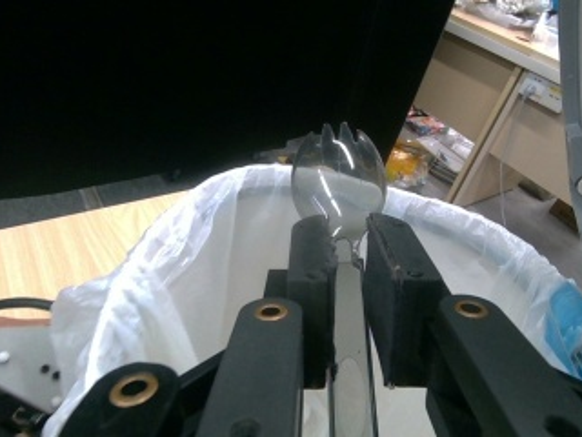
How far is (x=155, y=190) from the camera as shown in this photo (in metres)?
1.46

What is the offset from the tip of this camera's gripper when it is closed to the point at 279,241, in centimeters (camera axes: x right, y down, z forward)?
(-2.2, 0.8, 14.5)

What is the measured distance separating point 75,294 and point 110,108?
1.15 meters

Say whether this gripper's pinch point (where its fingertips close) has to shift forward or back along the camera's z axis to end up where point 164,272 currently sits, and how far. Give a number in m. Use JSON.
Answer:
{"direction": "forward", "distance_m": 0.065}

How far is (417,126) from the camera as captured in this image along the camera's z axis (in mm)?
1988

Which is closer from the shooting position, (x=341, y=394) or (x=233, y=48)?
(x=341, y=394)

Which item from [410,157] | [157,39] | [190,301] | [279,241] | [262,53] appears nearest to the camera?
[190,301]

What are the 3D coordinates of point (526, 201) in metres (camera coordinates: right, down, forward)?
(1.157, -0.085, 1.876)

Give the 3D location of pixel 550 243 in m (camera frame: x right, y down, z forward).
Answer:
(1.124, 0.107, 1.650)

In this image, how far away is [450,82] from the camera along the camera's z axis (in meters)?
1.65

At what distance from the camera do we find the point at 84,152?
4.038 feet

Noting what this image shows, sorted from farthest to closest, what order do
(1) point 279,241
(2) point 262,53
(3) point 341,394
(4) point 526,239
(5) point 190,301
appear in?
1. (4) point 526,239
2. (2) point 262,53
3. (1) point 279,241
4. (5) point 190,301
5. (3) point 341,394

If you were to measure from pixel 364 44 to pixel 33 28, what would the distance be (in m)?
0.91

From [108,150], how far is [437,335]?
1350 mm

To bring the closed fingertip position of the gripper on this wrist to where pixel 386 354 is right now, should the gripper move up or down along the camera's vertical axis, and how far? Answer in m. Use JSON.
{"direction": "down", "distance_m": 0.021}

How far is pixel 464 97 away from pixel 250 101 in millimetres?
910

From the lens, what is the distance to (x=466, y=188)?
1667 millimetres

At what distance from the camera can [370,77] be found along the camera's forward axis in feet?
4.39

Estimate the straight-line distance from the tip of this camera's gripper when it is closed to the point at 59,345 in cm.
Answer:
13.9

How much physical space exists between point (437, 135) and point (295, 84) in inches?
36.98

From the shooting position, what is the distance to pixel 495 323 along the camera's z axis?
6.4 centimetres

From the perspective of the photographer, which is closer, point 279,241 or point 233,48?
point 279,241

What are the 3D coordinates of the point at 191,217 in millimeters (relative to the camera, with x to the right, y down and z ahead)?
(-48, 0, 196)

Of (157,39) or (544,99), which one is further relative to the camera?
(544,99)

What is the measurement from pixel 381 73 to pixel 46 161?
1.09 meters

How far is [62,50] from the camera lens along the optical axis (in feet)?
3.35

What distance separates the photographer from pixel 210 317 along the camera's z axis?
0.25m
